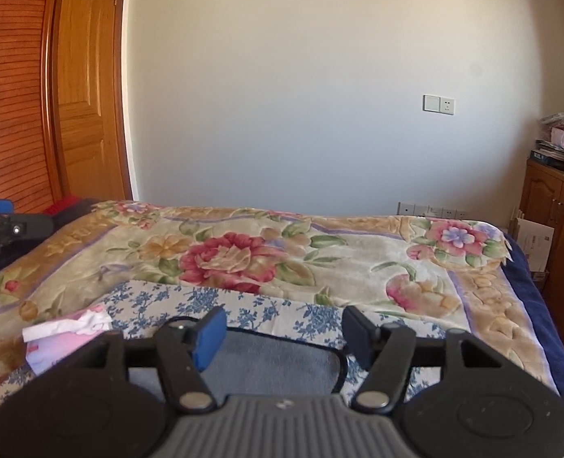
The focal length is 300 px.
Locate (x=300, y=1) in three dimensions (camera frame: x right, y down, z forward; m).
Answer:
(0.092, -1.217, 1.267)

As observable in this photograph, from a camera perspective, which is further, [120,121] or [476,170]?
[120,121]

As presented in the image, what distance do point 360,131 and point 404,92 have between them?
1.057 ft

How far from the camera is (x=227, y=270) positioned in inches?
27.39

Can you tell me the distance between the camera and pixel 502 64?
1.093 metres

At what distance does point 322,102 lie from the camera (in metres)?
1.471

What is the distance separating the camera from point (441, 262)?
684 millimetres

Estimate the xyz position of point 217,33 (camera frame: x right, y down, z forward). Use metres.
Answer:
(-0.370, -1.128, 1.436)

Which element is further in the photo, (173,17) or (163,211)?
(173,17)

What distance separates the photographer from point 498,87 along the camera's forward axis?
1.154 metres

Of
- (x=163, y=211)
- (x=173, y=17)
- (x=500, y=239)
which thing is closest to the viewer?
(x=500, y=239)

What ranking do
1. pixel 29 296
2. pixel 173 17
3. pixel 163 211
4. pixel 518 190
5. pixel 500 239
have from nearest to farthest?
pixel 29 296 → pixel 500 239 → pixel 163 211 → pixel 518 190 → pixel 173 17

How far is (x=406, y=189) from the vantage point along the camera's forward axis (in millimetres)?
1522

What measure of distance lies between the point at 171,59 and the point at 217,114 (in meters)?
0.496

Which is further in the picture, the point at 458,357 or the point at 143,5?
the point at 143,5

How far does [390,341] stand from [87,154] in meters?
1.929

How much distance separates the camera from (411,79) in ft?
4.262

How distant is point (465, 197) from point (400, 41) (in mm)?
910

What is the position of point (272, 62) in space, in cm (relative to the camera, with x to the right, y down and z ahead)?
(-5.1, -89.6, 144.8)

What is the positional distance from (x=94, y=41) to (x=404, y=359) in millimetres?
2109

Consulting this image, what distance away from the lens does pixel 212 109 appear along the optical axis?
5.344ft

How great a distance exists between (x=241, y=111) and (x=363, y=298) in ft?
4.456

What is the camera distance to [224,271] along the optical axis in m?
0.694
